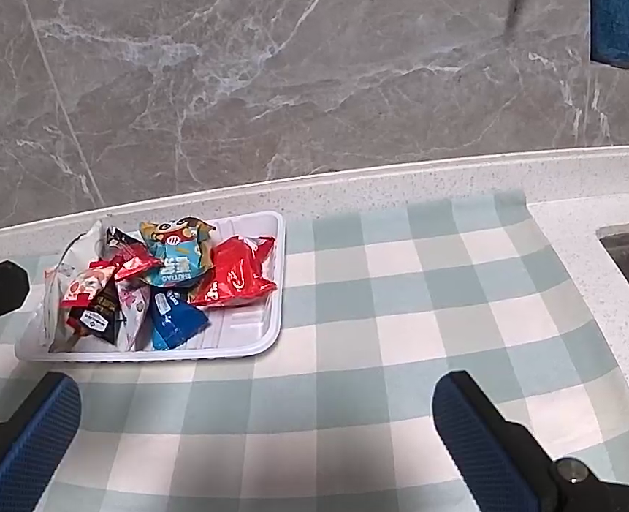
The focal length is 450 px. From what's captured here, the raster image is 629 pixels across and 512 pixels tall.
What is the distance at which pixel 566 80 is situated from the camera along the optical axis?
0.416 metres

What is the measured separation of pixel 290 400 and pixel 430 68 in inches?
13.31

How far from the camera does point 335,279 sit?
43.6cm

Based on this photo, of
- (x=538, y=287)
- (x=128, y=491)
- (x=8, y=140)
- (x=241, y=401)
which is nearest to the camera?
(x=128, y=491)

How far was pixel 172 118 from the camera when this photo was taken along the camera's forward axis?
443mm

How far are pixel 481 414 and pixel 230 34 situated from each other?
40.6cm

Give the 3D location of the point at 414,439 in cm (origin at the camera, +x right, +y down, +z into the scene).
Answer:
(7.3, 12.9, 29.4)

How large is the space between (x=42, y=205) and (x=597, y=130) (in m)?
0.704

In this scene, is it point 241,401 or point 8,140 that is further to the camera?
point 8,140

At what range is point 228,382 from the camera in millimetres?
355

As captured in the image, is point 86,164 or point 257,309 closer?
point 257,309

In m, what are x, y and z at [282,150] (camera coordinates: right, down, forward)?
(-0.033, -0.113, 0.473)

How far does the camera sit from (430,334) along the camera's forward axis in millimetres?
367

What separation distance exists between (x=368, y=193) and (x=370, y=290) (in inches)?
4.90

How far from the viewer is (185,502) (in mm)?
272

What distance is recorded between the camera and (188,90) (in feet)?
1.394

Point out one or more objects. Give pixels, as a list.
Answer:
- blue cup (618, 19)

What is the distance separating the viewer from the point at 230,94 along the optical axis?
430 mm
